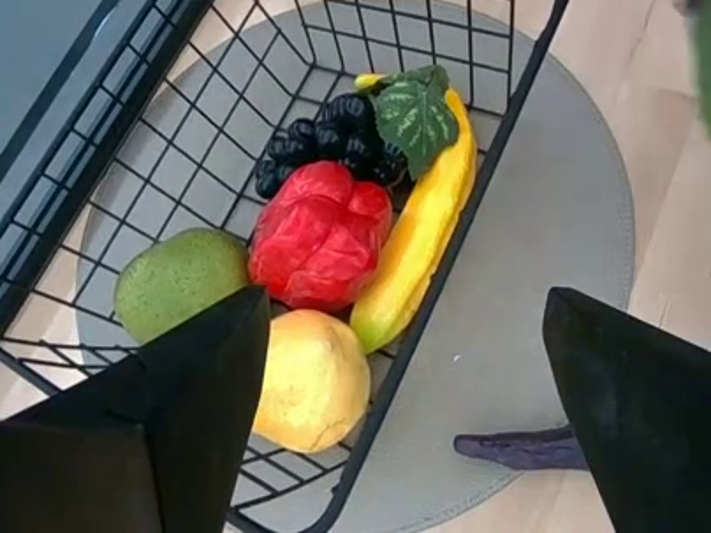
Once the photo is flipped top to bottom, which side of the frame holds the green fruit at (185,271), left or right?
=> left
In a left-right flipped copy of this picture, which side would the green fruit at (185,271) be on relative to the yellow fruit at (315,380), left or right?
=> right
